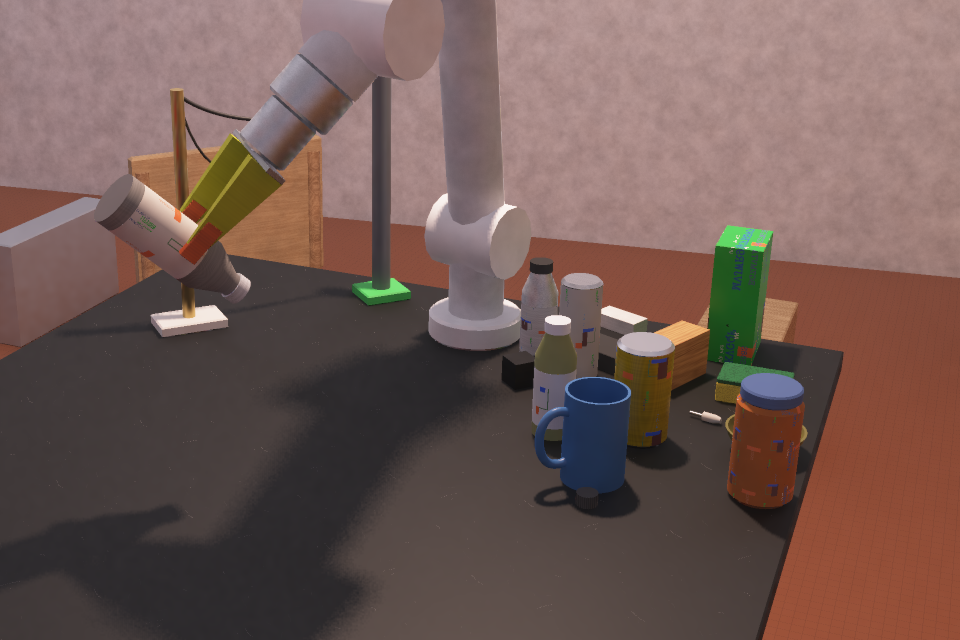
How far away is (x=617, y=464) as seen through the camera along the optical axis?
4.753ft

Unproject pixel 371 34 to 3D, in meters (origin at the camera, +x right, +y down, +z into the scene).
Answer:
(-0.104, -0.274, 1.289)

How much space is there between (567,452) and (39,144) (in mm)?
4338

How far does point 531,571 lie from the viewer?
1305 millimetres

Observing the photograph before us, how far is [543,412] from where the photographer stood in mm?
1555

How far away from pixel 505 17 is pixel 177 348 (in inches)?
125.13

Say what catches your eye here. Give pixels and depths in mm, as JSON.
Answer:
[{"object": "mug", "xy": [590, 434], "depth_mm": 1427}, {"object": "box", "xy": [738, 294], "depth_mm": 1750}]

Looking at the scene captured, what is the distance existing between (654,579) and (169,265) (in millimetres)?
568

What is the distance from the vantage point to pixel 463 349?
1.80m

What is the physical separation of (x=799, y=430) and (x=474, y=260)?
0.53 meters

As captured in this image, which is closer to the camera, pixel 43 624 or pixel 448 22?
pixel 43 624

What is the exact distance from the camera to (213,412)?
5.274 ft

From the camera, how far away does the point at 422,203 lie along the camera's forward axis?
5.04m

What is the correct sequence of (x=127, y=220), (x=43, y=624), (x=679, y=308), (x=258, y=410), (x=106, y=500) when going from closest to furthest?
1. (x=43, y=624)
2. (x=127, y=220)
3. (x=106, y=500)
4. (x=258, y=410)
5. (x=679, y=308)

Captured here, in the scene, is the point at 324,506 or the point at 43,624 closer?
the point at 43,624

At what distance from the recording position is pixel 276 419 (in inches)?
62.80

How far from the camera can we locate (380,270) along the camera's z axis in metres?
1.95

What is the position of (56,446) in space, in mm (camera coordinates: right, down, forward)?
(-477, 143, 1515)
